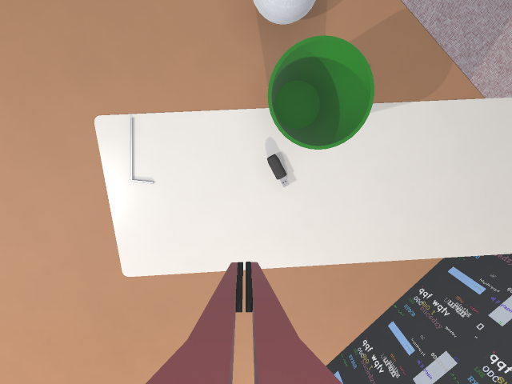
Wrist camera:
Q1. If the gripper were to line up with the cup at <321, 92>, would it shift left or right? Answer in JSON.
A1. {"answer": "right"}

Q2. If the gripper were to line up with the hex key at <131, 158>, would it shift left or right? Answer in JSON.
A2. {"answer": "left"}

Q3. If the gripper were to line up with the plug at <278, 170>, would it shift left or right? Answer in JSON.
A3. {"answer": "right"}

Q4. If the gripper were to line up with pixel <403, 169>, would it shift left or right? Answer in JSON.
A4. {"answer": "right"}

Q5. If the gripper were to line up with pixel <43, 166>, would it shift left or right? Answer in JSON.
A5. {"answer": "left"}

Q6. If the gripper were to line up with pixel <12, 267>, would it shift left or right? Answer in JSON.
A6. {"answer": "left"}

